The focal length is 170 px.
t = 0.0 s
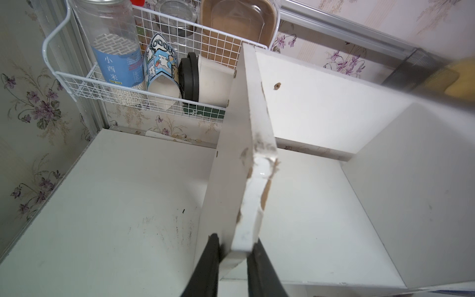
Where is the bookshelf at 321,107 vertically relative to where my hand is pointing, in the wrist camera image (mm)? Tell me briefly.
43 mm up in the tool frame.
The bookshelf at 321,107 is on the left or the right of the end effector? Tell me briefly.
Should be right.
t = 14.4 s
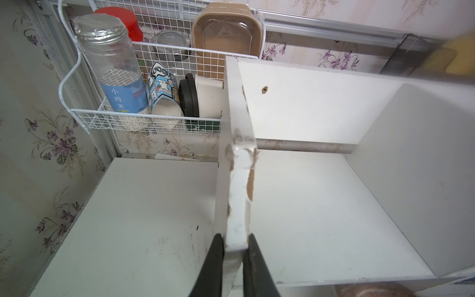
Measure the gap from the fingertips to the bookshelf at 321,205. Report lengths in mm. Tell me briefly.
Estimated at 127 mm.
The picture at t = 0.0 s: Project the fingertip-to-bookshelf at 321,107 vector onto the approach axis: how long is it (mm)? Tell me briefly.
The bookshelf at 321,107: 110 mm.
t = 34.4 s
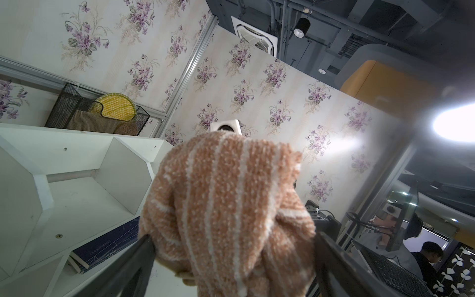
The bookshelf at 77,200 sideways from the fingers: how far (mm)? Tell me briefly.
It comes to 303 mm to the left.
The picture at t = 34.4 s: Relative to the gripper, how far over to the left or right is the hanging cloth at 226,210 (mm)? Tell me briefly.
4 mm to the left, roughly.
